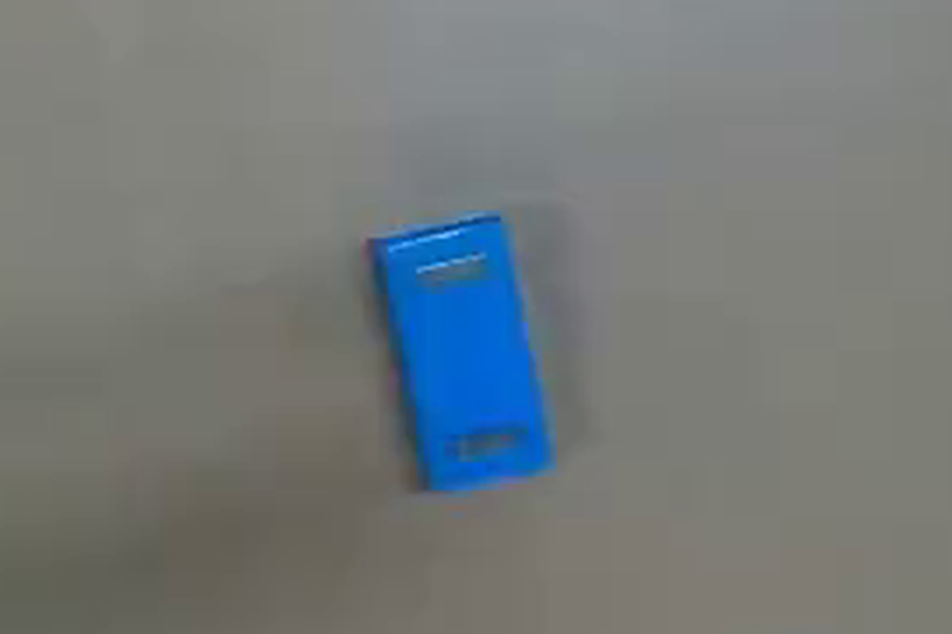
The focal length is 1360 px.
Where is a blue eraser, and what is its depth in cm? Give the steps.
Pixel: (449, 271)
Endpoints: (436, 224), (490, 481)
Size in the image = √((490 - 436)² + (481 - 224)²) = 263 px
Physical size ≈ 10.8 cm
Depth = focal length × physical size / size in the image = 1360 × 10.8 / 263 = 55.8 cm
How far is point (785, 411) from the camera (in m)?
0.59
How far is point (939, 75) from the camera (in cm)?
58.4
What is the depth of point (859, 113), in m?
0.58
